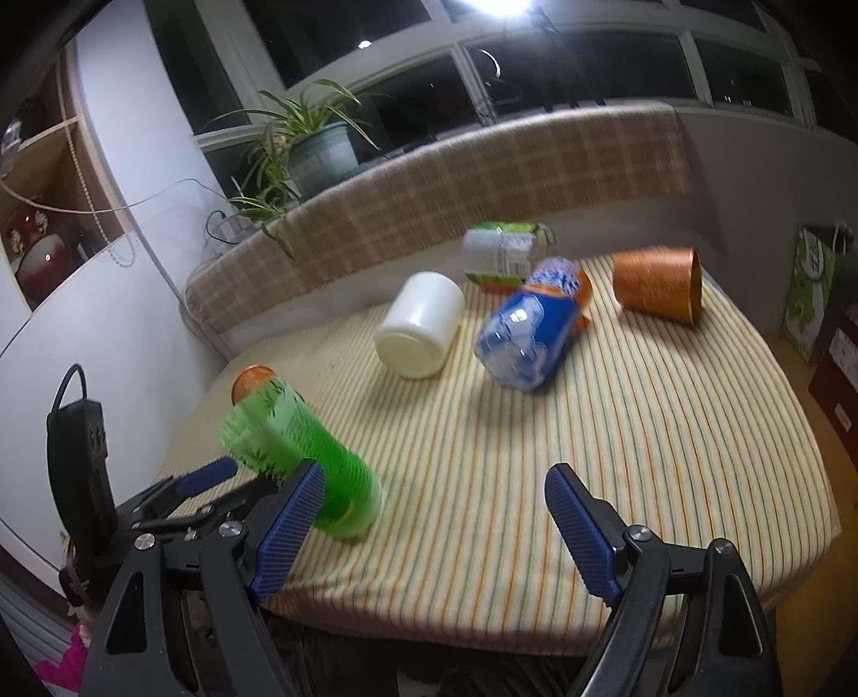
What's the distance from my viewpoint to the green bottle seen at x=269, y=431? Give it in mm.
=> 164 mm.
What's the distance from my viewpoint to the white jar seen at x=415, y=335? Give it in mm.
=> 297 mm.
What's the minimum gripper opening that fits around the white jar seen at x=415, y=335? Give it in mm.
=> 69 mm.
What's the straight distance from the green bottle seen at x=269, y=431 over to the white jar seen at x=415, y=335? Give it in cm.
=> 16.6 cm.
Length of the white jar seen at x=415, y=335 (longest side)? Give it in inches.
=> 4.6 in.
